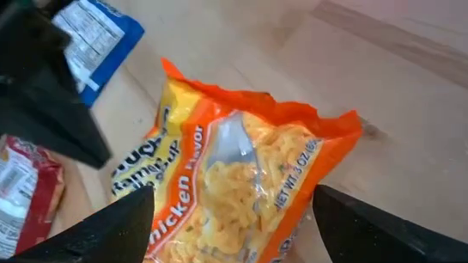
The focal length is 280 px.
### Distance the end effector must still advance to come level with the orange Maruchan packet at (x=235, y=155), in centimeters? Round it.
2 cm.

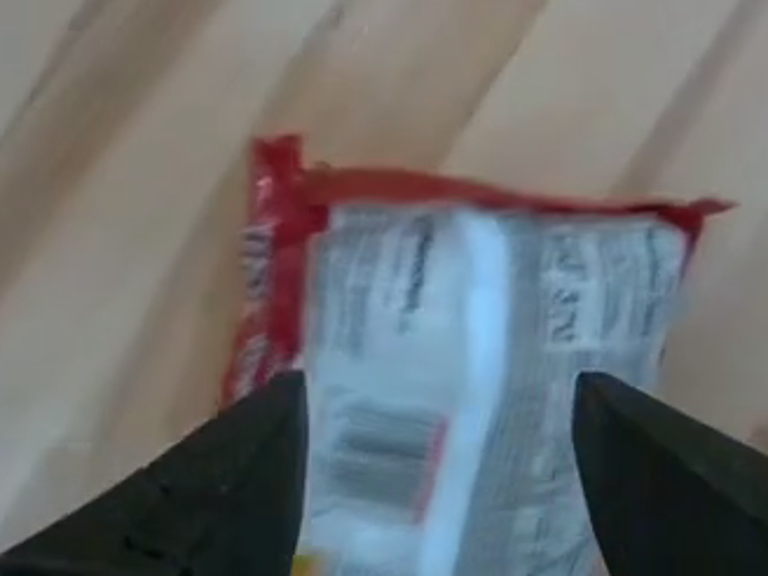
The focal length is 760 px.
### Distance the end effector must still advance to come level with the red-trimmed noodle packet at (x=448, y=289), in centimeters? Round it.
6 cm.

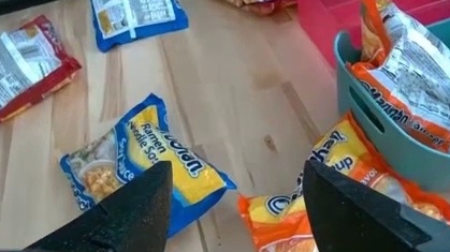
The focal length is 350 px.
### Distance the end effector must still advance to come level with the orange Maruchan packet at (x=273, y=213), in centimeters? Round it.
12 cm.

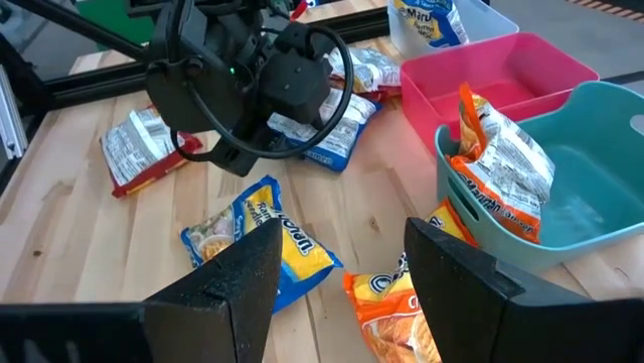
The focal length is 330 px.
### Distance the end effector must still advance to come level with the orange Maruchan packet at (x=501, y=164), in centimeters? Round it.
16 cm.

